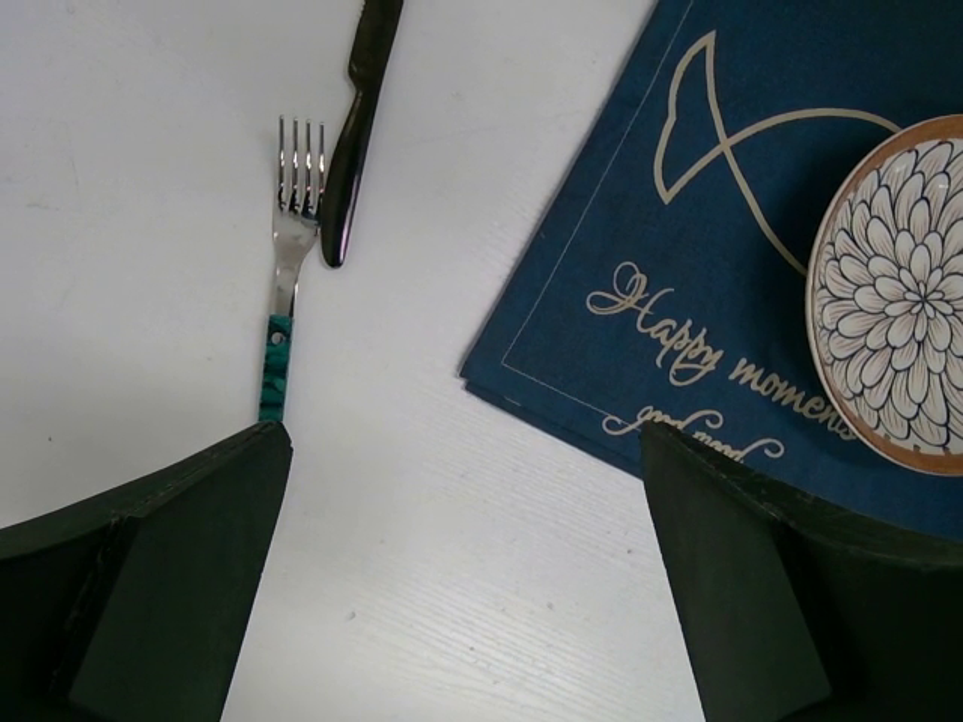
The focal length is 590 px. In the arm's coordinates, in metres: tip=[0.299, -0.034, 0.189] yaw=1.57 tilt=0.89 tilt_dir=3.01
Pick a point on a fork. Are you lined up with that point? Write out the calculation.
Fork: at (298, 173)
Going straight down, the gripper lands at: (424, 396)
Gap right in the image ≈ -0.066 m
Gap up in the image ≈ 0.119 m
Image right, in the arm's axes = (cos(yaw), sin(yaw)) = (cos(1.57), sin(1.57)) = (0.001, 1.000)
Image up, in the arm's axes = (-sin(yaw), cos(yaw)) = (-1.000, 0.001)
Move = gap right · image right + gap up · image up = -0.066 · (0.001, 1.000) + 0.119 · (-1.000, 0.001) = (-0.119, -0.066) m
Goal = tip + move = (0.299, -0.034) + (-0.119, -0.066) = (0.180, -0.100) m
Length of the move = √((-0.119)² + (-0.066)²) = 0.136 m
Lined up (within 0.02 m)? 0.136 ≥ 0.02, so no
